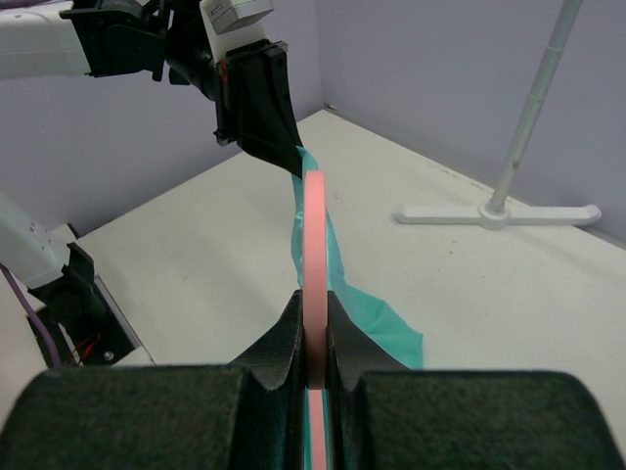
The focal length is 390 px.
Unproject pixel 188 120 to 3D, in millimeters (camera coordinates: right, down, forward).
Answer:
(-306, -277, 883)

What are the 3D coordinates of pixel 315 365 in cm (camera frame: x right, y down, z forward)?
(-0.2, 3.5, 10.9)

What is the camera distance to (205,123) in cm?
91.7

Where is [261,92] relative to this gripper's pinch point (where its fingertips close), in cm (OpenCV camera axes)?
(-5.4, -15.7, 21.0)

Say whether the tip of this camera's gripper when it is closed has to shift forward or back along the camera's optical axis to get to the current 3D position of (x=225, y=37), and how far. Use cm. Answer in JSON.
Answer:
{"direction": "forward", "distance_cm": 17.7}

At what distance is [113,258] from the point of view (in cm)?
75.0

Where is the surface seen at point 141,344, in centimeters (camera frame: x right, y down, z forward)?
(-28.7, 16.5, 61.1)

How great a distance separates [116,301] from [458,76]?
0.784 meters

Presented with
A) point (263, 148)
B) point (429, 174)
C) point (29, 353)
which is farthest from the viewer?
point (429, 174)

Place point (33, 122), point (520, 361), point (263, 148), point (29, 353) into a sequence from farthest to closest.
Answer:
1. point (33, 122)
2. point (29, 353)
3. point (520, 361)
4. point (263, 148)

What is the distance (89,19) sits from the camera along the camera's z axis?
1.137 ft

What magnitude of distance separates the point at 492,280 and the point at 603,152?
295mm

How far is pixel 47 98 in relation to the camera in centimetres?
67.8

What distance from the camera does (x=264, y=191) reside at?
2.806 feet

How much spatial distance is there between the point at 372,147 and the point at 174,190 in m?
0.479

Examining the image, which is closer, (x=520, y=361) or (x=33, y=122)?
(x=520, y=361)

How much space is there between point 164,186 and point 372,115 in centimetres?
55.9

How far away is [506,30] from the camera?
0.666m

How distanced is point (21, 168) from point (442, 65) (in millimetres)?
846

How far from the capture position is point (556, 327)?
1.888 feet

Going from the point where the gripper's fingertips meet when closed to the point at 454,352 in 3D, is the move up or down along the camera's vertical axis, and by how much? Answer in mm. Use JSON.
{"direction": "down", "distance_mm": 145}

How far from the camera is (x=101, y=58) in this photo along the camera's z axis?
370 mm

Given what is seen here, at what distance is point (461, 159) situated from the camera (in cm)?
87.3

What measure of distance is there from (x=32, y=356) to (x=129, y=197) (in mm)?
397

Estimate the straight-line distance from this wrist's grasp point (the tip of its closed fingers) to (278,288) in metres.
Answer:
0.528

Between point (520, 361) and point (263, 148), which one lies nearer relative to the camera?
point (263, 148)

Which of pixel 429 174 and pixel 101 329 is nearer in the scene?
pixel 101 329
